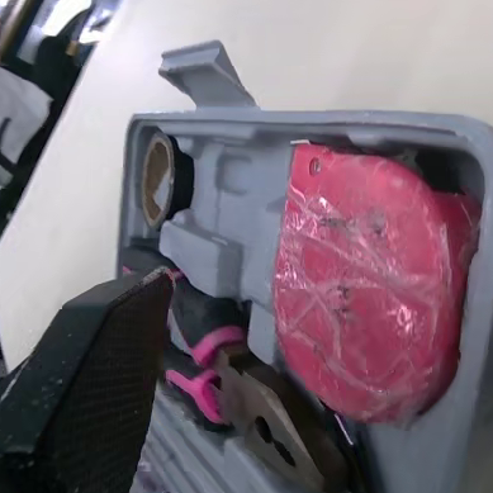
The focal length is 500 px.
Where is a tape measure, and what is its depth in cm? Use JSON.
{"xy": [369, 288], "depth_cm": 9.2}
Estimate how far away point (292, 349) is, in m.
0.11
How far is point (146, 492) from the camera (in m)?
0.19
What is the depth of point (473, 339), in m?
0.08
